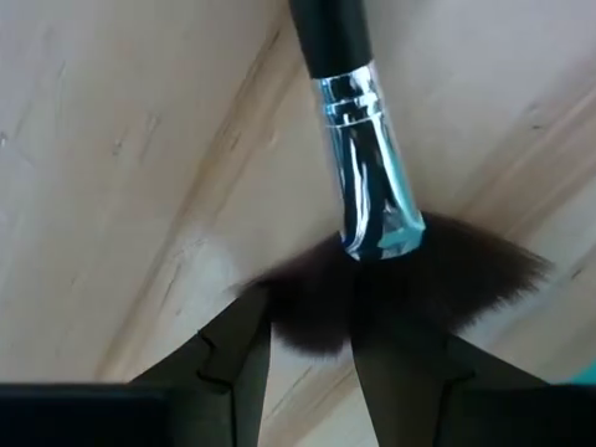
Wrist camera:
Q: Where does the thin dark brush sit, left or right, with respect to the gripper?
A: Right.
